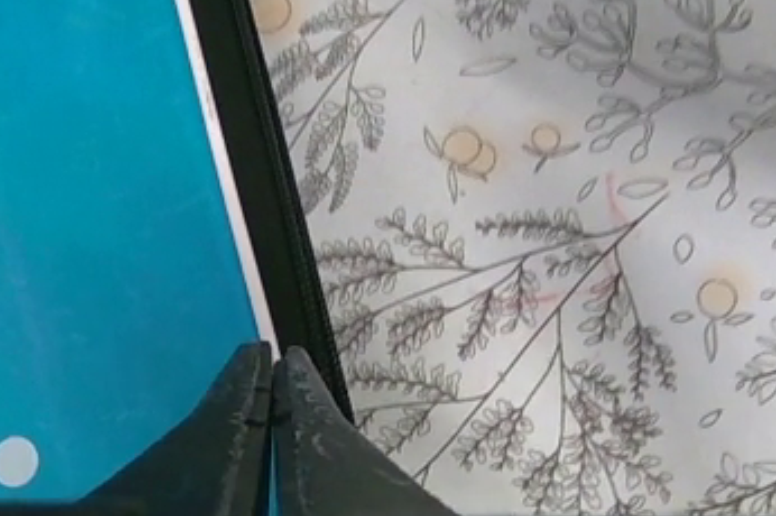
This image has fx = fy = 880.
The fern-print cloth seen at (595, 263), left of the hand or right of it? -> right
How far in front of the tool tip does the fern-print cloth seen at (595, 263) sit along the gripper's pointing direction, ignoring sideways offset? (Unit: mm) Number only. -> 52
